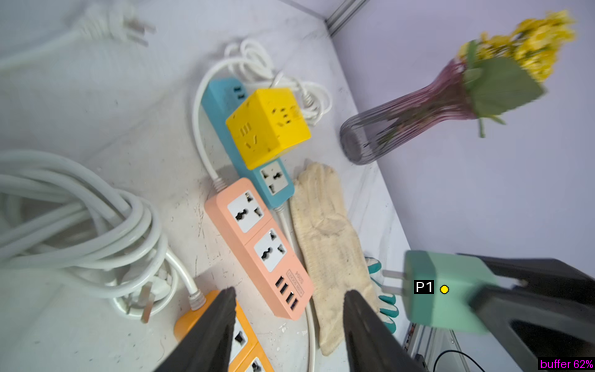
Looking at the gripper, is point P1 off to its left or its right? right
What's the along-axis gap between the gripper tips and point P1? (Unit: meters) 0.025
